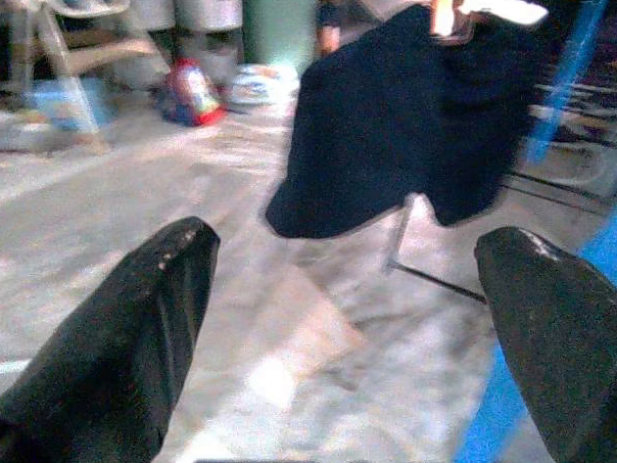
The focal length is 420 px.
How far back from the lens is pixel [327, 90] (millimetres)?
476mm

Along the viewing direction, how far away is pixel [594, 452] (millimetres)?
63mm

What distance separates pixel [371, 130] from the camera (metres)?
0.515m

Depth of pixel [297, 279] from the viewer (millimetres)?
1168mm

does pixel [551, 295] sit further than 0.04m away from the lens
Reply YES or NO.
YES

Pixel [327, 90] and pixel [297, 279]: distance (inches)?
29.7in

